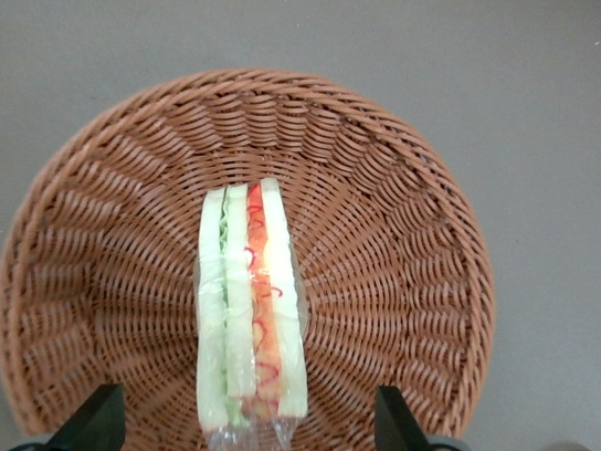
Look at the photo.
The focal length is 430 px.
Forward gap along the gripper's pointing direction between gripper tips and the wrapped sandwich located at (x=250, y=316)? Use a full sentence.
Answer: To be level with the wrapped sandwich located at (x=250, y=316), the gripper must still advance 40 mm.
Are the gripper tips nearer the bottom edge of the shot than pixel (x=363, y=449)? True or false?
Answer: False.
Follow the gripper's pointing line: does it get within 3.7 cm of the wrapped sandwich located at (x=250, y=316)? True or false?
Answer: True.
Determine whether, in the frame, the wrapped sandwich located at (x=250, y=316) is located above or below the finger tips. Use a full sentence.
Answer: The wrapped sandwich located at (x=250, y=316) appears above the finger tips in the frame.
